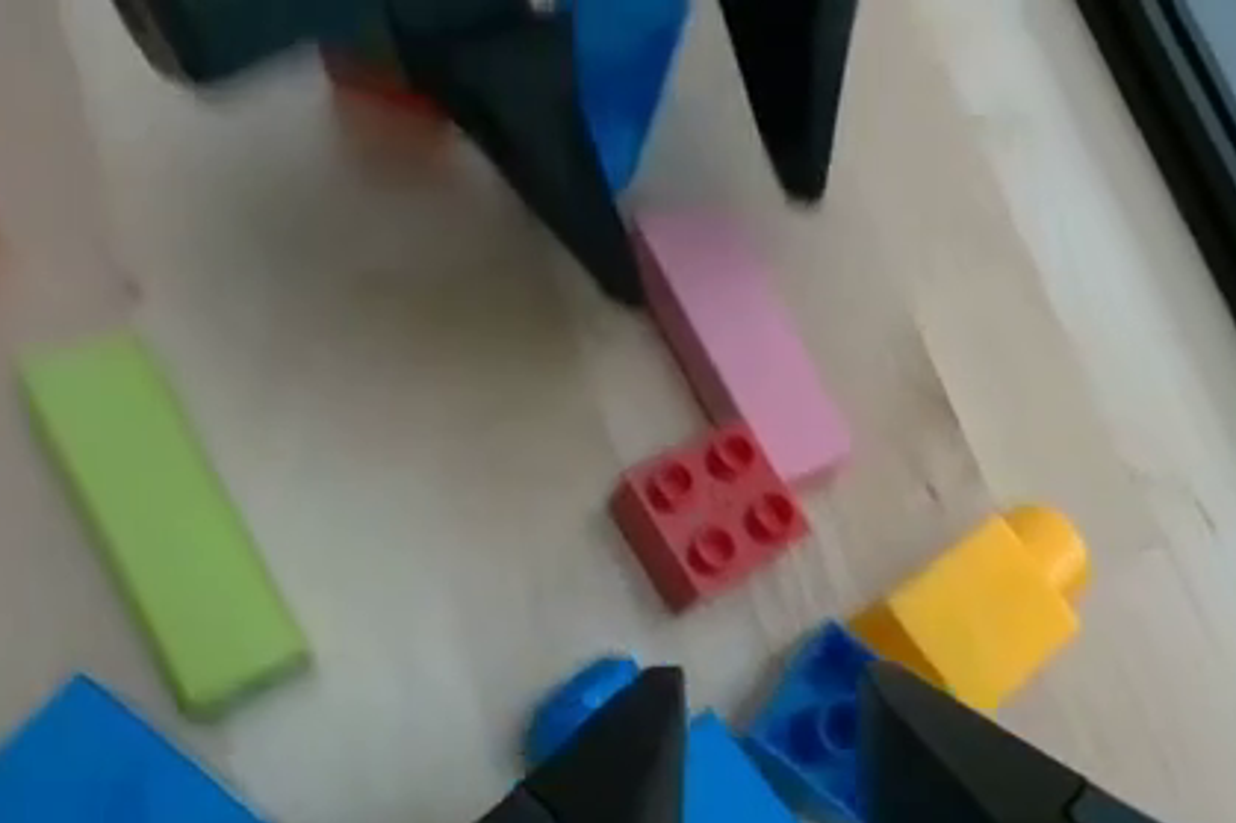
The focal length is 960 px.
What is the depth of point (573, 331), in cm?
22.9
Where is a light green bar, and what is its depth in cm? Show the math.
Position in the image: (107, 411)
Endpoints: (74, 345), (250, 686)
Size in pixels = sqrt((250 - 74)^2 + (686 - 345)^2) = 384 px
Physical size: about 7.5 cm
Depth = focal length * physical size / size in pixels = 960 * 7.5 / 384 = 18.8 cm
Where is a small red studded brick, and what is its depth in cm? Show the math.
Position in the image: (709, 517)
Endpoints: (638, 553), (774, 471)
Size in pixels = sqrt((774 - 638)^2 + (553 - 471)^2) = 159 px
Physical size: about 3.5 cm
Depth = focal length * physical size / size in pixels = 960 * 3.5 / 159 = 21.1 cm
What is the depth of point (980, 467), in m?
0.251
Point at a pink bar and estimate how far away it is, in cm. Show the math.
Position in the image: (721, 314)
Endpoints: (668, 212), (805, 480)
Size in pixels = sqrt((805 - 668)^2 + (480 - 212)^2) = 301 px
Physical size: about 7.3 cm
Depth = focal length * physical size / size in pixels = 960 * 7.3 / 301 = 23.3 cm
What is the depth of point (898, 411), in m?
0.249
